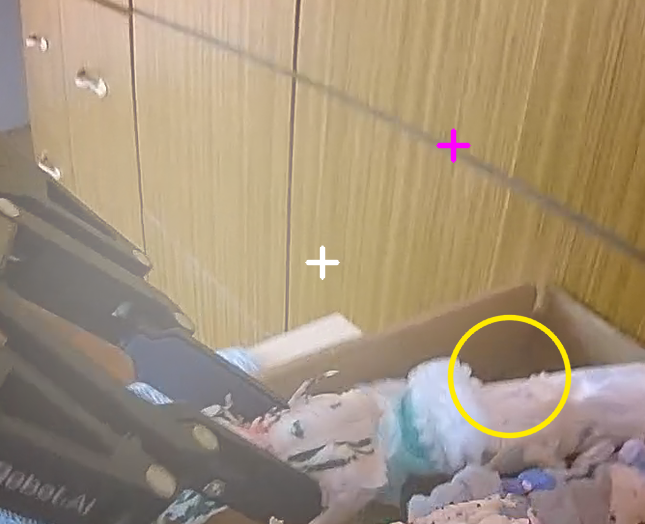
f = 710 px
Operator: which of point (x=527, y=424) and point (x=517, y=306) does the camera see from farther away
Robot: Point (x=517, y=306) lies farther out.
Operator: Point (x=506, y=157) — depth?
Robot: Looks like 313 millimeters.
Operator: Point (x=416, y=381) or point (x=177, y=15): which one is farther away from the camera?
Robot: Point (x=177, y=15) is deeper.
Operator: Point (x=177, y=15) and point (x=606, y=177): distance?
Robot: Around 427 millimeters, point to point.
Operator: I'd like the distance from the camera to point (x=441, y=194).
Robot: I'd say 358 millimeters.
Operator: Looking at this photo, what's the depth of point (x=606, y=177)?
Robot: 270 millimeters or so.
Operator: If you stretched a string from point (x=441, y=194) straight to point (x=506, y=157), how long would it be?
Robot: About 52 millimeters apart.
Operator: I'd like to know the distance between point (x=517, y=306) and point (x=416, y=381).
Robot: 81 millimeters
